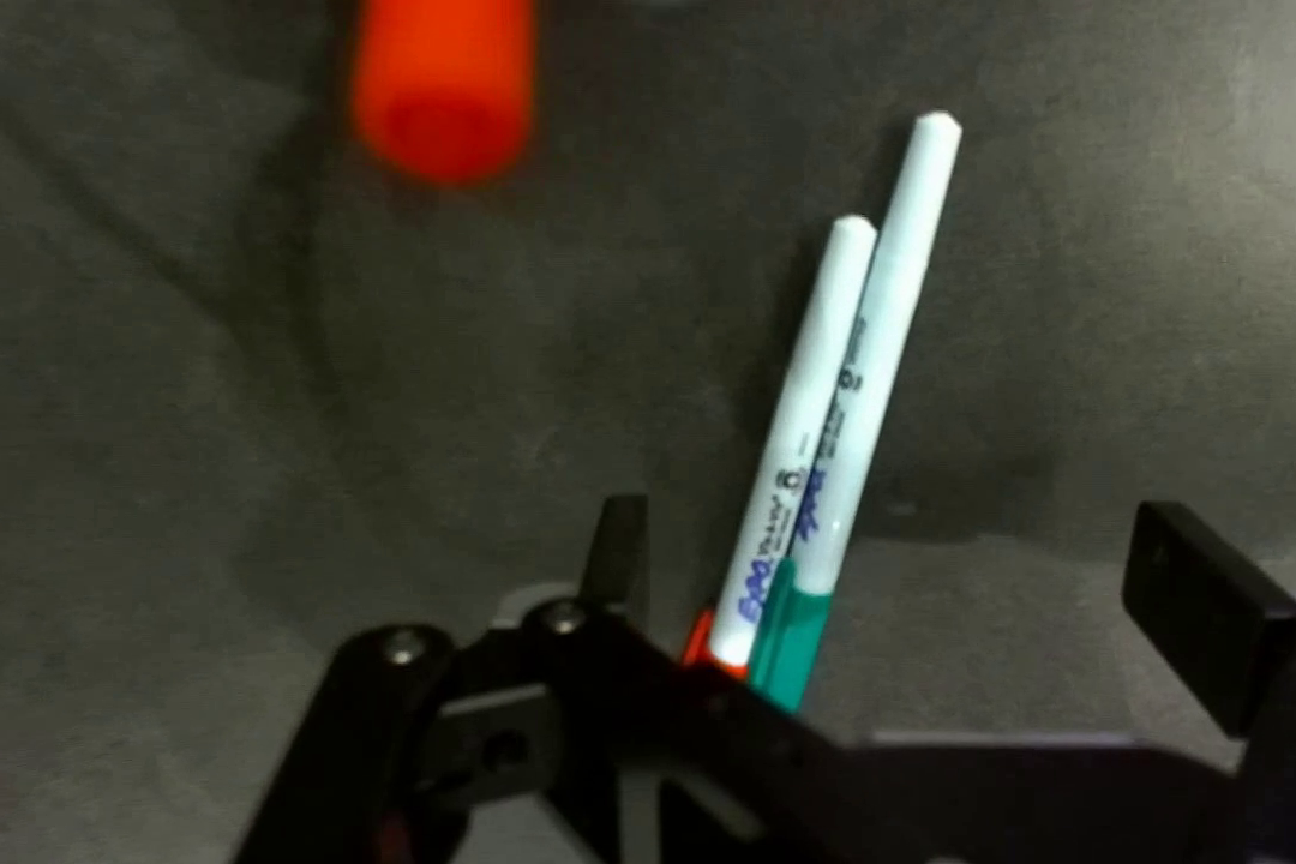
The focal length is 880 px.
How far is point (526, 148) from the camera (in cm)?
15.9
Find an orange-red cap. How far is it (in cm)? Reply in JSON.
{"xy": [447, 49], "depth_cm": 15.3}
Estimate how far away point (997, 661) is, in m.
0.195
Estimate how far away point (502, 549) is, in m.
0.188
